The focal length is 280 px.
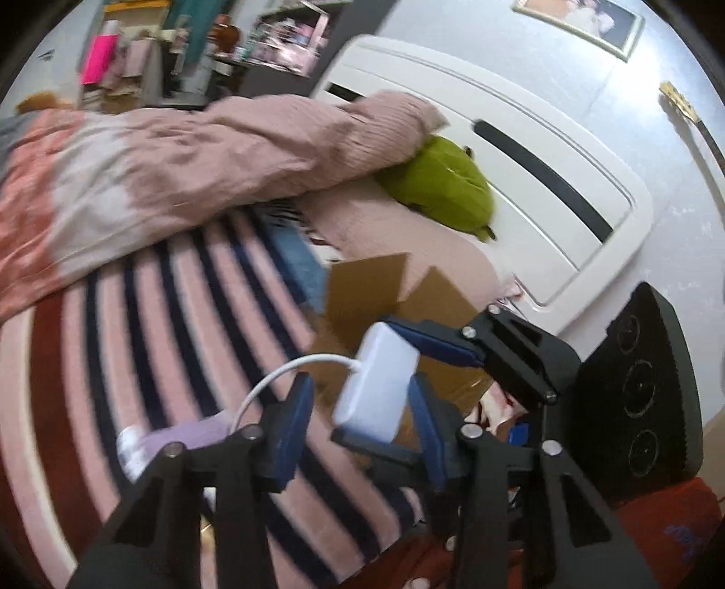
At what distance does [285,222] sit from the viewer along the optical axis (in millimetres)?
568

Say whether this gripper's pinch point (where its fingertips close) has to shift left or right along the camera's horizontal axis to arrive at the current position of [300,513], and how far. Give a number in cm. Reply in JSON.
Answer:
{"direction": "left", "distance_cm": 6.5}

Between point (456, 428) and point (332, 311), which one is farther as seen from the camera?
point (332, 311)

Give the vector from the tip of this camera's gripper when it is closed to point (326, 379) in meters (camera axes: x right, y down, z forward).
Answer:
(-0.038, 0.044, 0.163)

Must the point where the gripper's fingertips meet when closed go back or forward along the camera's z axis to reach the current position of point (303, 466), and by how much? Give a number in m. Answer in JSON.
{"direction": "forward", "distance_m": 0.143}

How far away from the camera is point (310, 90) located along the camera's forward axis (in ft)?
3.56

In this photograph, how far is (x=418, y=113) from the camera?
20.35 inches

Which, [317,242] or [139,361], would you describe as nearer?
[139,361]

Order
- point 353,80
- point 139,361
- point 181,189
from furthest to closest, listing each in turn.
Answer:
point 353,80, point 181,189, point 139,361

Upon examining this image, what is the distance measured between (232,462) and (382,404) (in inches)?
2.76

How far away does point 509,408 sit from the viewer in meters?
0.48

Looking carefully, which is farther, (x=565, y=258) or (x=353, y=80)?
(x=353, y=80)

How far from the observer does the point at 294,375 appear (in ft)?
1.15

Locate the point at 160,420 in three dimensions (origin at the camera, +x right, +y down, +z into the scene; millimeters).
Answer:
(-221, 126, 228)

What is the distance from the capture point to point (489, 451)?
6.9 cm

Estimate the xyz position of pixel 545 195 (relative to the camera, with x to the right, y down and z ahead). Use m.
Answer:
(0.511, -0.308, 0.602)

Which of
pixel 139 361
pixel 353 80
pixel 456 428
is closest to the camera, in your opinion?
pixel 456 428

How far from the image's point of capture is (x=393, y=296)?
1.176 feet

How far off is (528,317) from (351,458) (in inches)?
25.42

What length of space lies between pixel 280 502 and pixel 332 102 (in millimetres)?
1415

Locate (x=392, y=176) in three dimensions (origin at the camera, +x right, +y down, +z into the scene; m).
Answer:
(0.081, -0.343, 0.671)

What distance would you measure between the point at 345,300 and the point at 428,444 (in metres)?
0.22

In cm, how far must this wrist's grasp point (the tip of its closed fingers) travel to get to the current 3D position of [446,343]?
4.5

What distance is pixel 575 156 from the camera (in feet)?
1.68

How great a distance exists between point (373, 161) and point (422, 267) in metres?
0.26

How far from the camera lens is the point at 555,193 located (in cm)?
58.2

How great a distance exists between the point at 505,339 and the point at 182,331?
360 millimetres
